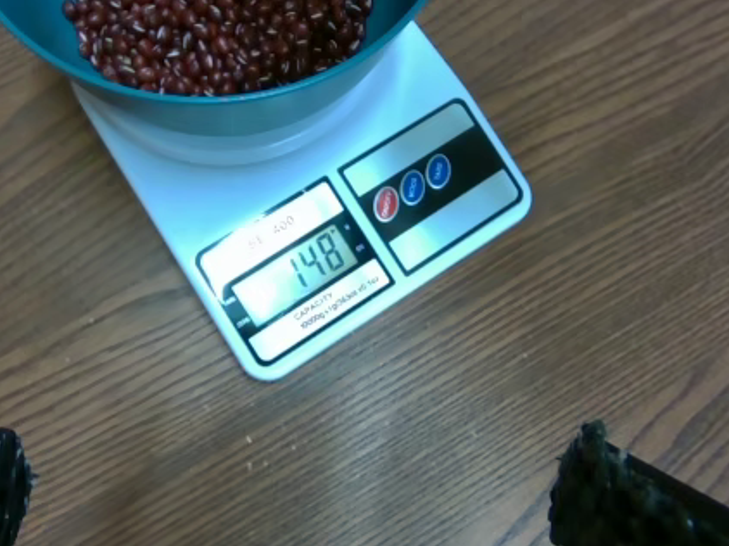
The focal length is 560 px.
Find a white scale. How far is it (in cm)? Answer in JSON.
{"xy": [360, 196], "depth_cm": 24.6}
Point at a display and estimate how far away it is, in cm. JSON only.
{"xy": [318, 260], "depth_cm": 24.1}
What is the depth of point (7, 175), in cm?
26.3
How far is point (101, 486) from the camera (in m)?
0.235
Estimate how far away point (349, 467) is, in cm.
24.0
